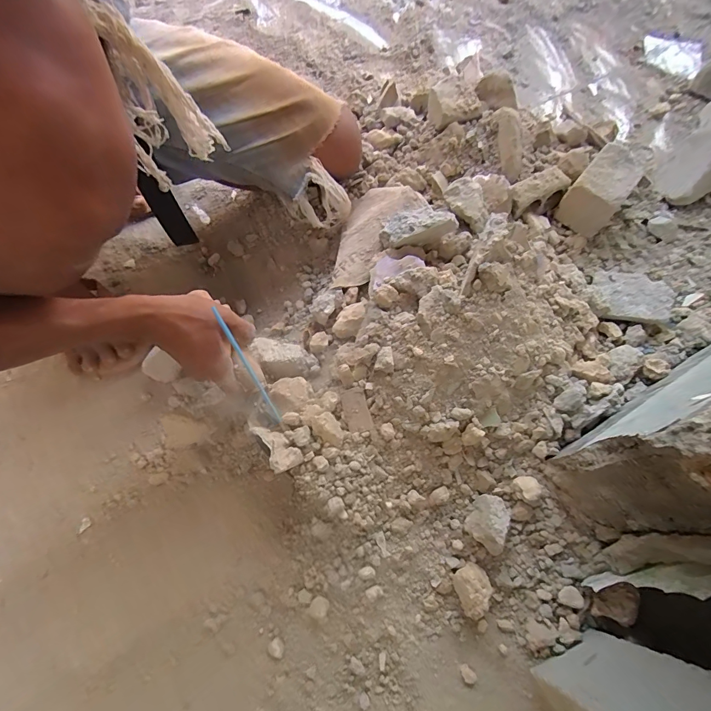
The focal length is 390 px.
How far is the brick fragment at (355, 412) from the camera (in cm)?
42.3
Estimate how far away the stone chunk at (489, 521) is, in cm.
43.1
